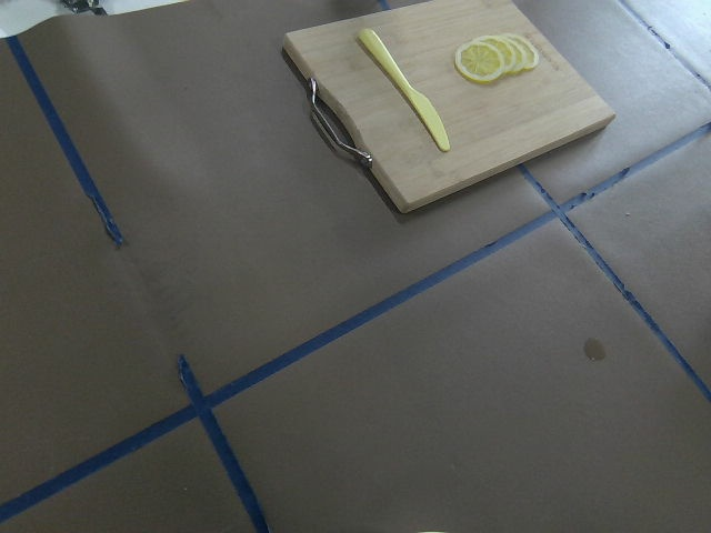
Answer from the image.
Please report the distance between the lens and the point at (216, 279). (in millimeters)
approximately 419 mm
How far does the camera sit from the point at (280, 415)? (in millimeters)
approximately 384 mm
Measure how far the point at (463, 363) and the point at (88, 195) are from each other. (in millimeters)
approximately 343 mm
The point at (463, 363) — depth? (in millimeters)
approximately 441 mm
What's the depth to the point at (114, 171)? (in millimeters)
approximately 440 mm
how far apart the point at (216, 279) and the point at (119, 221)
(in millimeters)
approximately 92 mm
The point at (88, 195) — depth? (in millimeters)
approximately 424 mm
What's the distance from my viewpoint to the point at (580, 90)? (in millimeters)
approximately 627 mm
